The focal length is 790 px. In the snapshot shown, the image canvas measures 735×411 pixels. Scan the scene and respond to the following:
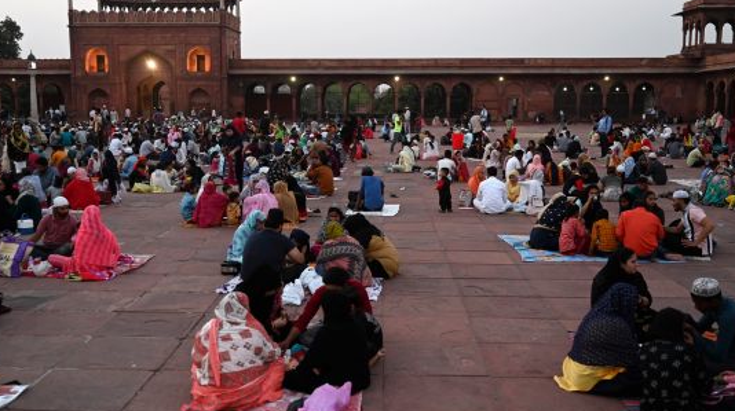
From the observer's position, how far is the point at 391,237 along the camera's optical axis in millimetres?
9712

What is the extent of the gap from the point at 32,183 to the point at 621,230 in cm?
746

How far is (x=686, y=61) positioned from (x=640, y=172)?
82.4ft

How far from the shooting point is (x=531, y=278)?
751cm

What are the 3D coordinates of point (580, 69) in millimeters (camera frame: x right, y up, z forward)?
(9764, 6257, 36514)

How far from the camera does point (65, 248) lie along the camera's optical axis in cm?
772

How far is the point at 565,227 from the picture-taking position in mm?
8419

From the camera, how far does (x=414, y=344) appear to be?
5.53 meters

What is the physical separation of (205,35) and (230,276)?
104 feet

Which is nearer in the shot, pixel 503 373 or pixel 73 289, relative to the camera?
pixel 503 373

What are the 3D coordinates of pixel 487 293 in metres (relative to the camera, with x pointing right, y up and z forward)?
(1.05, -0.77, 6.95)

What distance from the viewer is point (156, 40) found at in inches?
1481

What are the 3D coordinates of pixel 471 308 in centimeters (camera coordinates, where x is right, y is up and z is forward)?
(85, -84, 646)

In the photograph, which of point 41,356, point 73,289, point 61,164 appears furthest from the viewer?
point 61,164

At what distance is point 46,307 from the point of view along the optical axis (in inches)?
254

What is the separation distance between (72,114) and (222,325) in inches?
1414

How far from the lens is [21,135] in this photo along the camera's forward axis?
14029 mm

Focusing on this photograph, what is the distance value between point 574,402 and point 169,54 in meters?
35.8

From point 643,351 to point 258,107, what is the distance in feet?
118

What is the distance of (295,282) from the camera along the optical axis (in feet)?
22.0

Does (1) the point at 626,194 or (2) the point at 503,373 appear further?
(1) the point at 626,194

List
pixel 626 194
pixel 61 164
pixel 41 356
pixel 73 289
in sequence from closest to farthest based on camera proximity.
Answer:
pixel 41 356 < pixel 73 289 < pixel 626 194 < pixel 61 164

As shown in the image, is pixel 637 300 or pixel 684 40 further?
pixel 684 40
